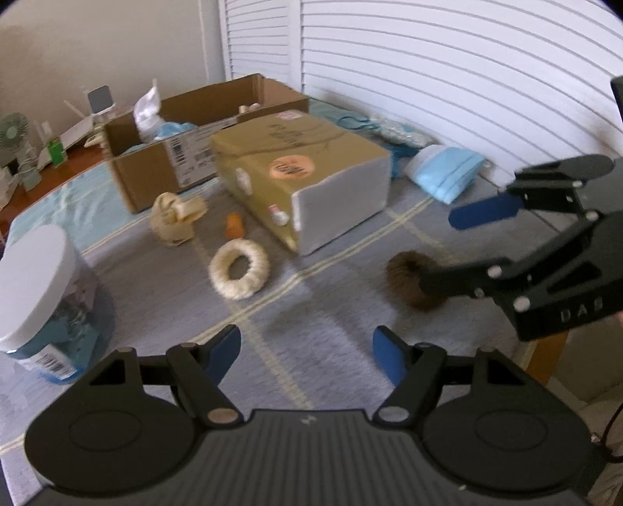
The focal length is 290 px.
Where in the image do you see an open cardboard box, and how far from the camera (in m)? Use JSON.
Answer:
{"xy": [155, 171], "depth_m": 0.240}

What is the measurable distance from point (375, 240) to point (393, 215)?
38 mm

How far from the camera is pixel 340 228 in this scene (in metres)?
0.220

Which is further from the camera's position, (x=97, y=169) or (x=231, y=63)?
(x=231, y=63)

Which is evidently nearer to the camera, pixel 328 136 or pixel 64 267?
pixel 64 267

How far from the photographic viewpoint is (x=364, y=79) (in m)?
0.386

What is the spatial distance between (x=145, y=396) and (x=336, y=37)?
521 mm

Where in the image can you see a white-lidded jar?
[42, 295]

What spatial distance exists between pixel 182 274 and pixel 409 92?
36.6 cm

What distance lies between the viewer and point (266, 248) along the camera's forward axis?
219mm

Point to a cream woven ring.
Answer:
(239, 268)

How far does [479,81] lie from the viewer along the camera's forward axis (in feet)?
0.805

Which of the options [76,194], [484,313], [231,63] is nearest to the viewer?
[484,313]

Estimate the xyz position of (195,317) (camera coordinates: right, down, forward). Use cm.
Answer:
(-7.5, 3.7, 18.2)

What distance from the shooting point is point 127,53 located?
0.581 metres

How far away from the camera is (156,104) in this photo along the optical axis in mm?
276

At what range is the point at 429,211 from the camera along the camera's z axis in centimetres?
24.6

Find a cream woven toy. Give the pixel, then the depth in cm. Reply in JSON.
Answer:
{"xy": [175, 217], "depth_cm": 20.1}

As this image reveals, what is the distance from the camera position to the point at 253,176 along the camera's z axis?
203mm

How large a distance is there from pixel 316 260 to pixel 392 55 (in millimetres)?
331

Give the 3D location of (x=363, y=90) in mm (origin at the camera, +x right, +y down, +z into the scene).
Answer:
(90, -274, 401)

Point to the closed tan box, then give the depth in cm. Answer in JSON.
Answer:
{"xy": [307, 179], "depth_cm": 17.8}
